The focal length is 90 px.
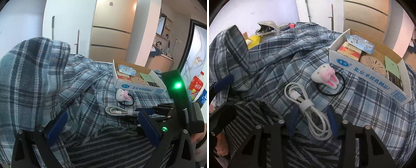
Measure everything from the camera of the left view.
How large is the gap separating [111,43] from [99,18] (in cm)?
38.3

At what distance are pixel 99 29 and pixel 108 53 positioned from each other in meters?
0.351

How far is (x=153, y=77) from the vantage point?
417 millimetres

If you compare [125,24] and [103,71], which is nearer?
[103,71]

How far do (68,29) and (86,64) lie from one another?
4.319 ft

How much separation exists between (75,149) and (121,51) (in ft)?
3.935

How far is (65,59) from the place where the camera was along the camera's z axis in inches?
3.55

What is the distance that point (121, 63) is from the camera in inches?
17.01

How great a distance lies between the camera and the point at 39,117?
68mm

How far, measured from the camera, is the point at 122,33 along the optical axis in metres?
0.960

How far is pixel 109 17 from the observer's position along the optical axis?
806mm

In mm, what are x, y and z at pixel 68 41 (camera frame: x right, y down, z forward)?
(-636, -796, 1327)

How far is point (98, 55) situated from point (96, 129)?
1059 millimetres

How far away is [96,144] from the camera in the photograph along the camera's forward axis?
0.354ft

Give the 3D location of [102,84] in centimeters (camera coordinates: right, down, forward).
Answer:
(-0.3, 0.1, 30.0)

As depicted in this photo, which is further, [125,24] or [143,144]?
[125,24]

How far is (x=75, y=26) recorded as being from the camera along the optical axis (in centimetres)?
118.8

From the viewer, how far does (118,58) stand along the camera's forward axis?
117.5cm

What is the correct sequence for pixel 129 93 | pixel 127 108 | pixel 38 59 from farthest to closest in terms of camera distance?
pixel 129 93
pixel 127 108
pixel 38 59

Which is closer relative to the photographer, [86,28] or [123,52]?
[123,52]

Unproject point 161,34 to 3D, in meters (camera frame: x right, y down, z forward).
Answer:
(1.392, -1.221, 1.448)

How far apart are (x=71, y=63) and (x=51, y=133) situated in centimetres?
31.9

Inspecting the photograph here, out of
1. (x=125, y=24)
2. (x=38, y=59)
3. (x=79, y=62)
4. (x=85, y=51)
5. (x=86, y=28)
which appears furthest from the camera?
(x=85, y=51)
